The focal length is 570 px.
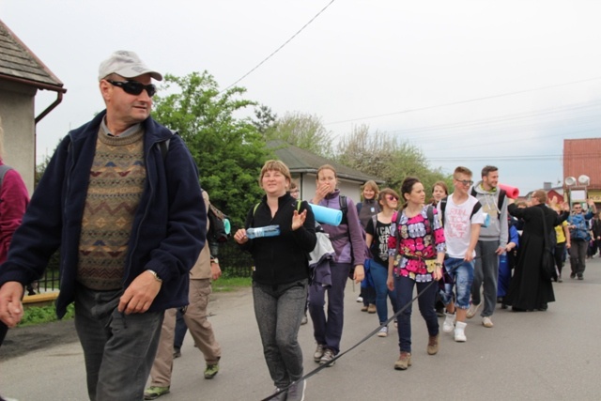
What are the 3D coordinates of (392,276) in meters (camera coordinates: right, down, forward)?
(1.02, 0.85, 6.34)

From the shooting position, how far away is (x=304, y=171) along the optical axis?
2452cm

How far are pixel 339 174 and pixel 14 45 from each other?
59.0ft

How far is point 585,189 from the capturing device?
91.1 feet

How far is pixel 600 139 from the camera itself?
2069 inches

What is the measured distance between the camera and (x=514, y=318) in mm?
8836

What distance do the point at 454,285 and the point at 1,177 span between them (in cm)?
571

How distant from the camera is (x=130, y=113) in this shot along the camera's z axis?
279 centimetres

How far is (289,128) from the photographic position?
48.2 meters

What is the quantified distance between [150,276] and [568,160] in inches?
2195

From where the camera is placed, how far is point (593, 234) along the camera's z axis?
25.5 m

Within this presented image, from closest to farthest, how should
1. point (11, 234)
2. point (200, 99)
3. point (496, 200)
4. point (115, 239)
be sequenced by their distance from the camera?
point (115, 239) < point (11, 234) < point (496, 200) < point (200, 99)

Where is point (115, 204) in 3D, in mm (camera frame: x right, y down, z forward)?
(-872, 18, 2672)

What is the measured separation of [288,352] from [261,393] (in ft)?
3.02

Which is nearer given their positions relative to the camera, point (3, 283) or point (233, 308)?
point (3, 283)

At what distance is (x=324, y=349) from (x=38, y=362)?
10.4 ft

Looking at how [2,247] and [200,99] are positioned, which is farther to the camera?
[200,99]

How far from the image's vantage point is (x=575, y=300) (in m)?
10.7

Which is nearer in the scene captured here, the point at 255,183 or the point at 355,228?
the point at 355,228

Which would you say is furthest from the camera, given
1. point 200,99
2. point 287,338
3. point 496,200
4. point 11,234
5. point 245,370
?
point 200,99

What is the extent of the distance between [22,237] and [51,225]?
0.14 m

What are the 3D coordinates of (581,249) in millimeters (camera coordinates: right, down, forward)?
(7664, 1331, 15484)

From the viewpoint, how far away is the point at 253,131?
1504 cm
